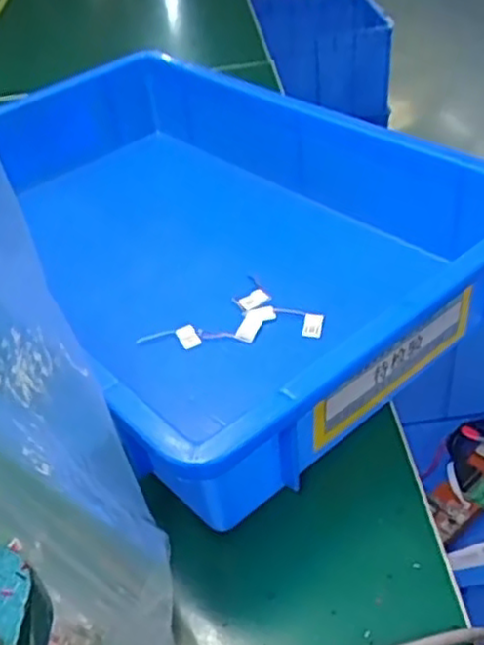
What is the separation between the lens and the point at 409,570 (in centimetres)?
32.3

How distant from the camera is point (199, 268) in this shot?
0.513 m

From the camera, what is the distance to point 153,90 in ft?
2.056

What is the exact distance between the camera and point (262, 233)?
0.539 meters

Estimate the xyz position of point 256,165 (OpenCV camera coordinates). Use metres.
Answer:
(0.012, -0.131, 0.591)

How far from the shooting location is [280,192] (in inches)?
22.76

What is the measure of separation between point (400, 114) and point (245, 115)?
2355 millimetres

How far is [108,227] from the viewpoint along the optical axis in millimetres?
575

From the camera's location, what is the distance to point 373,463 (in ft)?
1.225

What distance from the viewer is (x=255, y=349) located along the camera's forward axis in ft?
1.452

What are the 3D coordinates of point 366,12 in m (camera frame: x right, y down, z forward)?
(0.255, -0.634, 1.455)

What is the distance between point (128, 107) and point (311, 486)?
40.7 centimetres

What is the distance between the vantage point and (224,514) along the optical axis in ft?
1.120

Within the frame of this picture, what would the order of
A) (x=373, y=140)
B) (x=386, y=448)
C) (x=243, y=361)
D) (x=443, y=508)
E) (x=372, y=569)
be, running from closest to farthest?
(x=372, y=569)
(x=386, y=448)
(x=243, y=361)
(x=373, y=140)
(x=443, y=508)

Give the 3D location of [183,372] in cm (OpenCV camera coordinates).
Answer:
(-3.6, 3.1, 43.3)

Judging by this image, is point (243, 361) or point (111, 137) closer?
point (243, 361)

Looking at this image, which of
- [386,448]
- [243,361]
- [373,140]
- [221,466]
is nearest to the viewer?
[221,466]

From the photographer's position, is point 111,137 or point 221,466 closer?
point 221,466

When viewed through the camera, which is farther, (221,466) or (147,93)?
(147,93)

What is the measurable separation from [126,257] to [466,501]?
0.609 metres

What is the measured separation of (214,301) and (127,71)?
0.248 meters

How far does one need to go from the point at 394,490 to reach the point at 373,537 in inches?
1.22

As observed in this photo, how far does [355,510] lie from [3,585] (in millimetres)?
238
